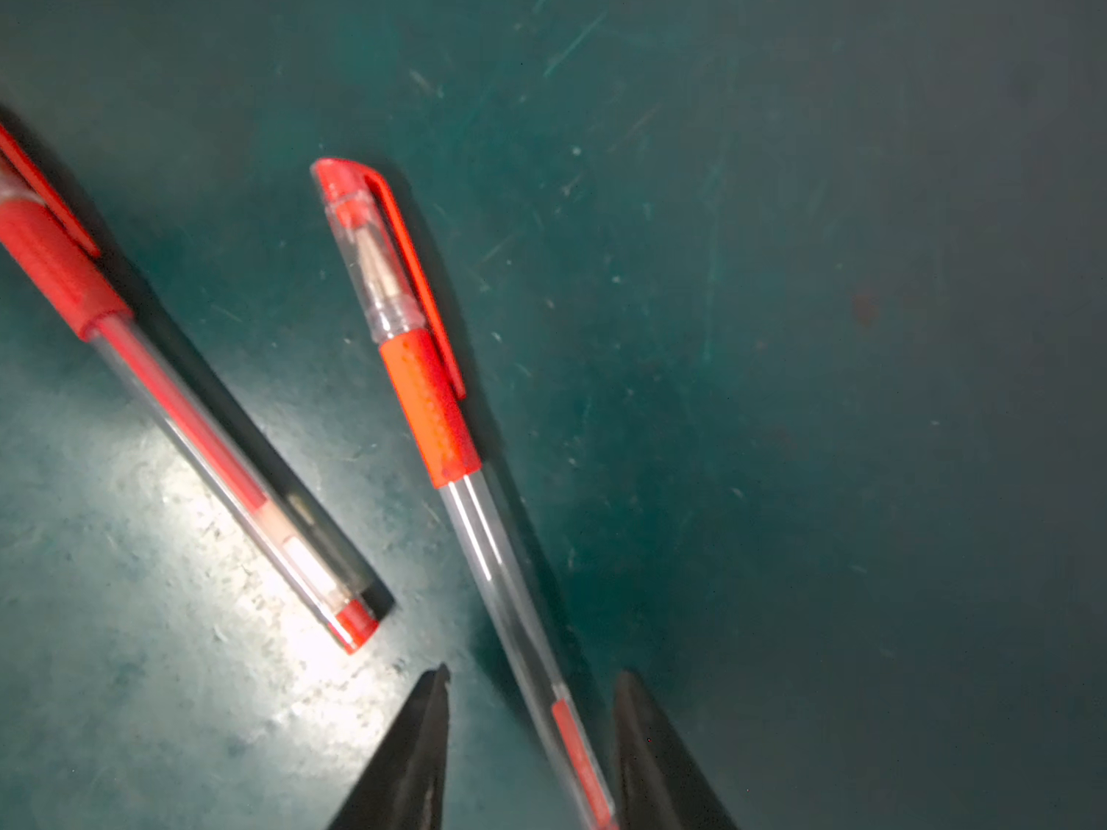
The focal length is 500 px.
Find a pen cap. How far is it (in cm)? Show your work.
Pixel: (353, 215)
Endpoints: (334, 159), (401, 334)
Span in the image = √((401 - 334)² + (334 - 159)²) = 187 px
Physical span ≈ 3.7 cm
Depth = focal length × physical span / span in the image = 500 × 3.7 / 187 = 9.9 cm
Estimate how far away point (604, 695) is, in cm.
11.0
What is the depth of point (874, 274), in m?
0.105
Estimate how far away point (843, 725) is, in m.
0.107
